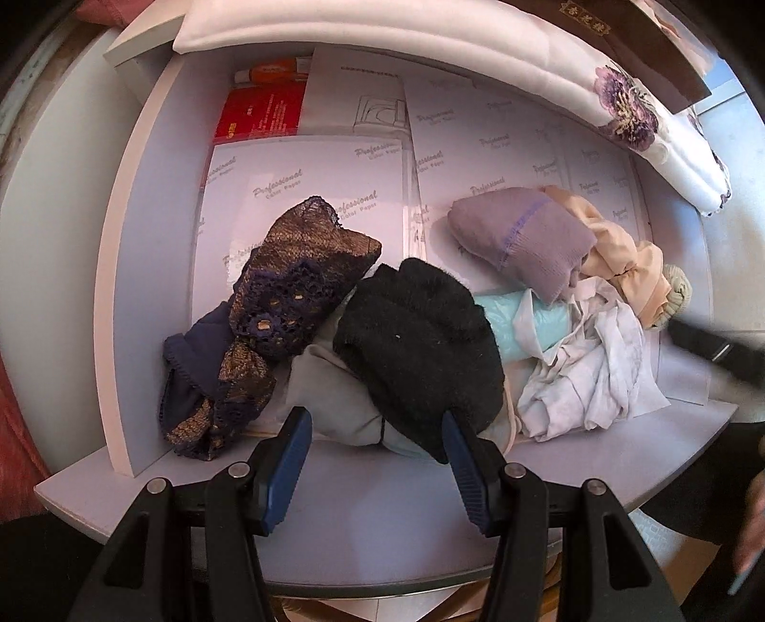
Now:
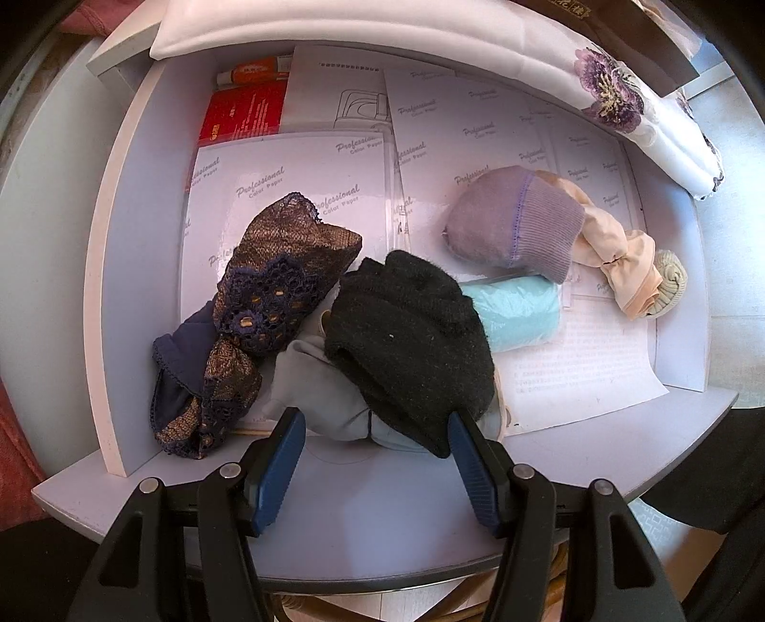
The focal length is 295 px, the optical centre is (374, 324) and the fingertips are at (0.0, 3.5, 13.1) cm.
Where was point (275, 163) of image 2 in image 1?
[293, 165]
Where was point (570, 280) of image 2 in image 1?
[581, 291]
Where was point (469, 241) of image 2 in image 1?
[482, 251]
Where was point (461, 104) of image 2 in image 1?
[478, 114]
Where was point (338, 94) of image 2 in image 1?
[357, 99]
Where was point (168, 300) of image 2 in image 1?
[180, 299]
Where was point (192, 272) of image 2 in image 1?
[205, 271]
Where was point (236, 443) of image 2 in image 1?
[246, 444]
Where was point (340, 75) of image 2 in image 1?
[359, 79]
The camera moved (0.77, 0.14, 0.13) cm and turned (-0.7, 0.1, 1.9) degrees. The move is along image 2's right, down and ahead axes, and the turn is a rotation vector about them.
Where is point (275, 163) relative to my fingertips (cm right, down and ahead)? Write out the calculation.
Same point in image 1: (293, 165)
Lens distortion: too large to triangulate
Depth by eye ≈ 15.5 cm
Right of the camera ≈ -6.1 cm
Down from the camera ≈ -9.9 cm
From the fingertips = (right, down, depth) - fingertips = (-6.1, -9.9, 15.5) - (0.0, 3.5, 13.1) = (-6.1, -13.4, 2.4) cm
Between the fingers? no
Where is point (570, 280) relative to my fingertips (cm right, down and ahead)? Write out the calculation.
Same point in image 1: (581, 291)
Lens distortion: too large to triangulate
Depth by eye ≈ 17.0 cm
Right of the camera ≈ 13.6 cm
Down from the camera ≈ -3.1 cm
From the fingertips = (right, down, depth) - fingertips = (13.6, -3.1, 17.0) - (0.0, 3.5, 13.1) = (13.6, -6.6, 3.9) cm
Between the fingers? no
